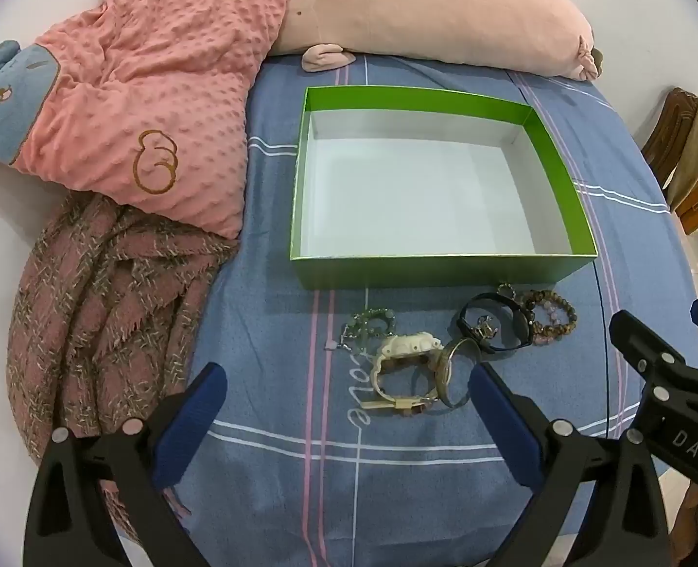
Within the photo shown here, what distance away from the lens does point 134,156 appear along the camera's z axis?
0.581 ft

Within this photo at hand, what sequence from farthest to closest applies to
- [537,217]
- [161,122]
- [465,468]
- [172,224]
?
[537,217] → [172,224] → [465,468] → [161,122]

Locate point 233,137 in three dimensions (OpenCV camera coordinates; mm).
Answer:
(-125, -157, 279)

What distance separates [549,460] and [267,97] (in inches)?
18.82

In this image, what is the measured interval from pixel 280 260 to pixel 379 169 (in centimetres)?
15.1

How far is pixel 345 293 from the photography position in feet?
0.91

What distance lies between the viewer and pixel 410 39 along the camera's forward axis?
0.35 meters

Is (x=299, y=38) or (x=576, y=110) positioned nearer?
(x=299, y=38)

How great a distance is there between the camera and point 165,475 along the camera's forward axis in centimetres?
5.7

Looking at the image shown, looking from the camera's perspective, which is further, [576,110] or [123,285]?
[576,110]

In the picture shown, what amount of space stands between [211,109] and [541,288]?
40.7 cm

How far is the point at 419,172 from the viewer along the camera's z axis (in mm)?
320

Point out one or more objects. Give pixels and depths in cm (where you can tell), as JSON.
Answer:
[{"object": "black band", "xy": [492, 325]}, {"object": "empty green box", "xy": [444, 270], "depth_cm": 23.6}, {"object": "cream watch", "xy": [407, 350], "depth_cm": 22.0}, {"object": "pink dotted blanket", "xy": [151, 92], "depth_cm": 20.6}, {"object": "metal bangle", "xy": [453, 374]}, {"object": "plaid scarf", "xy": [103, 311], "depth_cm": 19.4}]

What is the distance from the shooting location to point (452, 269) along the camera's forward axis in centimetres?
23.4

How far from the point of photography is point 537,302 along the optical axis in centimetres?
26.9

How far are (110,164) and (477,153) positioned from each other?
15.57 inches

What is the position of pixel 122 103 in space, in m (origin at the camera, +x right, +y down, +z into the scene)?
(-0.196, -0.156, 0.167)

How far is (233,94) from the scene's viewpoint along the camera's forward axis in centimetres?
30.9
